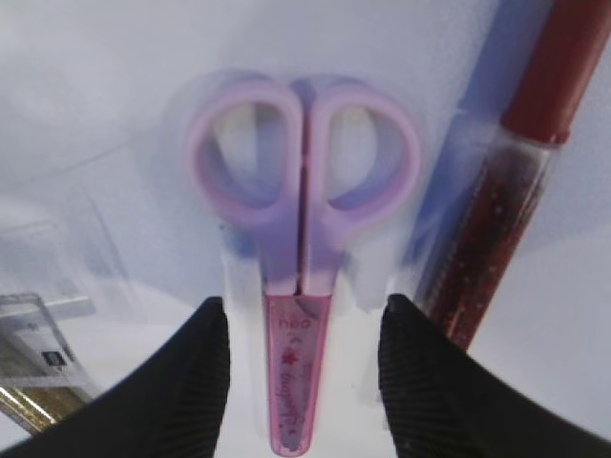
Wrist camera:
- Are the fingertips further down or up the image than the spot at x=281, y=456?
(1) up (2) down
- 1
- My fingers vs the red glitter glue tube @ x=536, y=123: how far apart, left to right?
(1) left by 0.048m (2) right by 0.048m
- 2
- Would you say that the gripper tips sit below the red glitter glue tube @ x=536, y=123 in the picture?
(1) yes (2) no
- 1
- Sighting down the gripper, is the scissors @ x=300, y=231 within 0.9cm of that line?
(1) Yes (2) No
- 2
